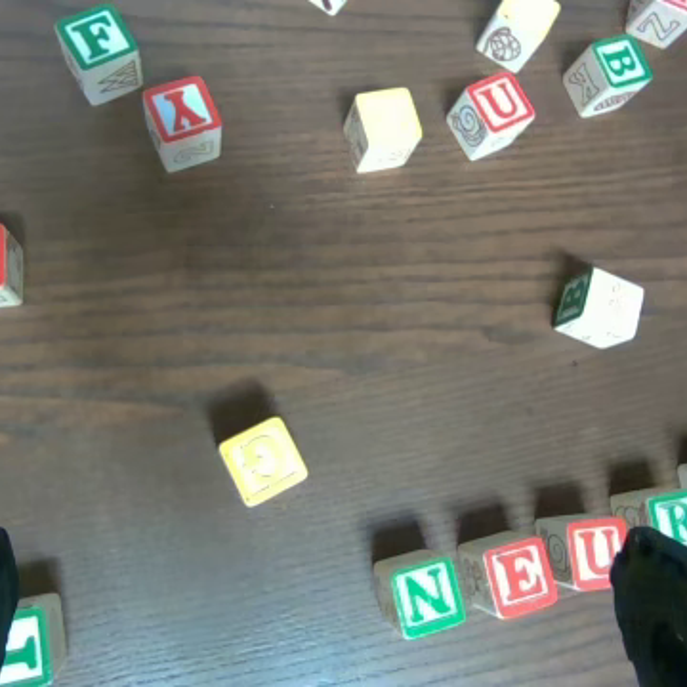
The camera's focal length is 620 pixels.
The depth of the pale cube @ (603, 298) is 31.5 centimetres.
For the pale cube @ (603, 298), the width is 4.0 centimetres.
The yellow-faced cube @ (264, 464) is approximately 3.1 centimetres in width.
